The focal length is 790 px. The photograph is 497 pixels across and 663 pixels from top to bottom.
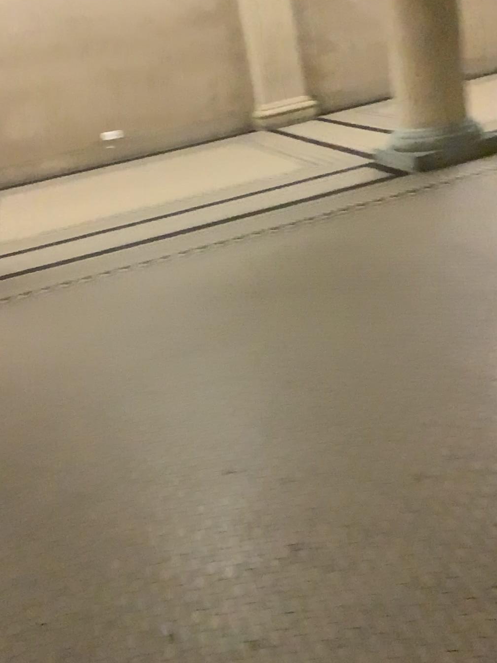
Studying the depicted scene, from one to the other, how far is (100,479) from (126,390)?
25.8 inches

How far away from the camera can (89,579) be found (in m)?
2.18

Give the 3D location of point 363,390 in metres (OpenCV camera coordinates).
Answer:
(0.42, 0.21, 2.87)

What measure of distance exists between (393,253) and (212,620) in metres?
2.65

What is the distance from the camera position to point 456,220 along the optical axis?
14.8 ft

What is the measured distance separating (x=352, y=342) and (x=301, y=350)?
22 cm

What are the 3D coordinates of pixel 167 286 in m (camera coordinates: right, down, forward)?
(-0.45, -0.25, 4.41)

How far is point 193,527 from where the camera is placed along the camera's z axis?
91.0 inches

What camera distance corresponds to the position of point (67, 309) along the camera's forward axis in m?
4.39

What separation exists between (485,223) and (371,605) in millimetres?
2934

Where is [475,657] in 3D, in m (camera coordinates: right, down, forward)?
(0.48, 0.69, 1.72)

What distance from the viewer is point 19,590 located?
2195mm

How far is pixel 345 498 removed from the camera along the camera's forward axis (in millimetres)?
2310

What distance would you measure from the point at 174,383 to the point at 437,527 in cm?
141

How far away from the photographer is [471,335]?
3102mm

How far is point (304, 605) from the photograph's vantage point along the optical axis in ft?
6.37

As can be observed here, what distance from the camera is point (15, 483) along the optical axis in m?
2.74
